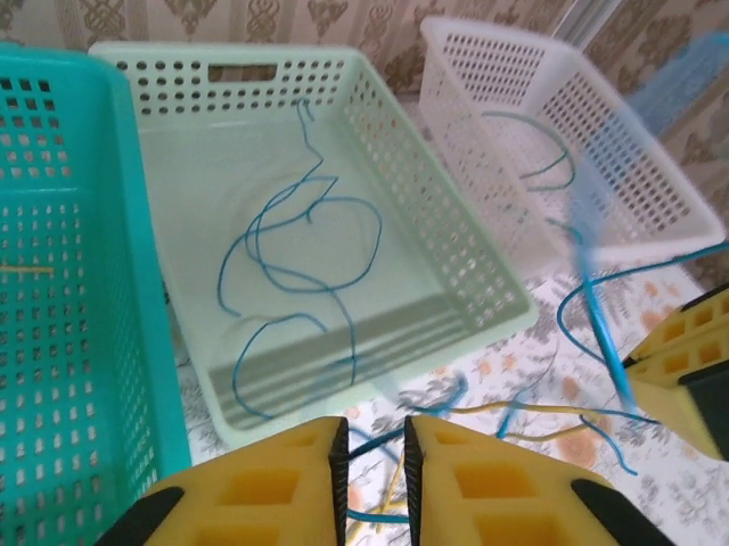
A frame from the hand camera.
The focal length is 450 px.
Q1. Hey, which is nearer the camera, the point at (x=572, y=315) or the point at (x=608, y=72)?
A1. the point at (x=572, y=315)

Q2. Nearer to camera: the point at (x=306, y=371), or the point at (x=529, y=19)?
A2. the point at (x=306, y=371)

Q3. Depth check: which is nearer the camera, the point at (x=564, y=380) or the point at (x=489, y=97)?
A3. the point at (x=564, y=380)

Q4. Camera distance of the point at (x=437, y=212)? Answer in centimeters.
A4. 41.9 cm

